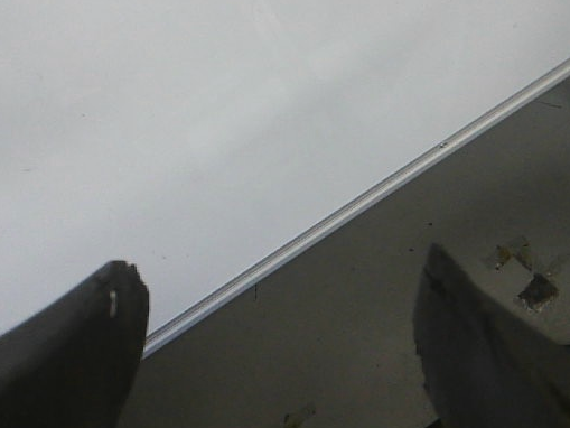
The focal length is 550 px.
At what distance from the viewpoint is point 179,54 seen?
33.3cm

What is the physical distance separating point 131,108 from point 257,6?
0.333 feet

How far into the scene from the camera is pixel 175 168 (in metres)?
0.375

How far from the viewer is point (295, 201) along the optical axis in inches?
17.20

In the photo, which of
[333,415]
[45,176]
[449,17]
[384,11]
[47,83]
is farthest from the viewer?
[333,415]

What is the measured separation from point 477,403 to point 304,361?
1.027 metres

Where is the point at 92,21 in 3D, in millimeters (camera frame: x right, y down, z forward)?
(-108, -108, 303)

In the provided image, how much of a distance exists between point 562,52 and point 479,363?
0.464 m

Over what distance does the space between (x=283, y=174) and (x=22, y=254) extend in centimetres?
18.8

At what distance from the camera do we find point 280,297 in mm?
1131

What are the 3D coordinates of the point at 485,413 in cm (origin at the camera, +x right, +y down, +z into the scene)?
(3.1, 3.1, 8.9)

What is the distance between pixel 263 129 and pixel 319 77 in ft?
0.178

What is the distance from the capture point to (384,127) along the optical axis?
435 millimetres

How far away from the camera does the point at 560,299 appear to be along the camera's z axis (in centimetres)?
106.4

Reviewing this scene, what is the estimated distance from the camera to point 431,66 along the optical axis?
0.422 m

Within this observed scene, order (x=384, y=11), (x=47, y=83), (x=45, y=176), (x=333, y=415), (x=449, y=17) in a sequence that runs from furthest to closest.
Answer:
(x=333, y=415) → (x=449, y=17) → (x=384, y=11) → (x=45, y=176) → (x=47, y=83)

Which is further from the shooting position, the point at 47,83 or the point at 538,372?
the point at 47,83

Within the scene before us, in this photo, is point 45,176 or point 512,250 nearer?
point 45,176

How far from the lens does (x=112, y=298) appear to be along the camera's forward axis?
0.326 ft

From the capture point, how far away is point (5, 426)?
0.071 metres

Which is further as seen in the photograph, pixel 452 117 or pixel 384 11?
pixel 452 117

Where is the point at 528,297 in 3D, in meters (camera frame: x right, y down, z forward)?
(0.463, 0.158, 1.072)
